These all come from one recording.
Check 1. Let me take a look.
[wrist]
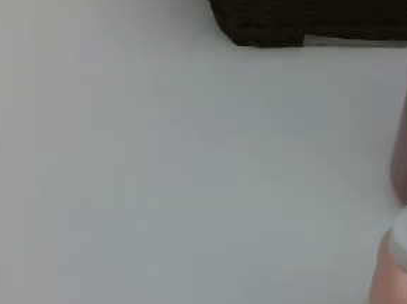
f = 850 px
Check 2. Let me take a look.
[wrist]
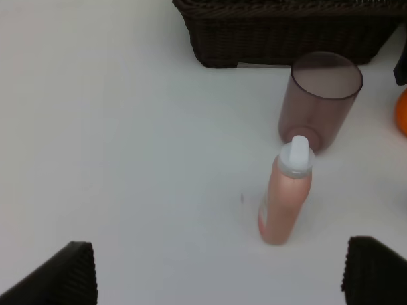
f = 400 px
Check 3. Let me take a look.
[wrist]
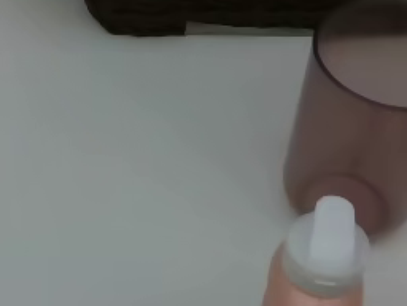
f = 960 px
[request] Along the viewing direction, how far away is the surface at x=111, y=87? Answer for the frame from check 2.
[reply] ~0.515 m.
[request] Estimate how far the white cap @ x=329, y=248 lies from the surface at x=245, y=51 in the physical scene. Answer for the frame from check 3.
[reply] ~0.244 m.
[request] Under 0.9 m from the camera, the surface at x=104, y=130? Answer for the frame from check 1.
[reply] Yes.
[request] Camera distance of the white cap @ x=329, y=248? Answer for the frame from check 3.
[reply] ~0.324 m.
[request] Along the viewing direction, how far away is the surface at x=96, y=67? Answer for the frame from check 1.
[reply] ~0.535 m.
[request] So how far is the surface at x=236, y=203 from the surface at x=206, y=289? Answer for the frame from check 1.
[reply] ~0.058 m.
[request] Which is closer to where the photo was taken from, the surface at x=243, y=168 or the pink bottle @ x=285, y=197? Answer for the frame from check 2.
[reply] The pink bottle @ x=285, y=197.
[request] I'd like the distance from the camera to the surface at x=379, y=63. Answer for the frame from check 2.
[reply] ~0.559 m.
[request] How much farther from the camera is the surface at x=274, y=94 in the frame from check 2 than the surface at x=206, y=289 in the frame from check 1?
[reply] 0.087 m.
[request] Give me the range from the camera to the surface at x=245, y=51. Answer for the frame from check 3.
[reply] ~0.551 m.
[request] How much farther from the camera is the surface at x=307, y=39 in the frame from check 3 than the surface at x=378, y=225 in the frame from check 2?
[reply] 0.150 m.
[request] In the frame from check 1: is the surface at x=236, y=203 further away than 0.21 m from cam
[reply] Yes.
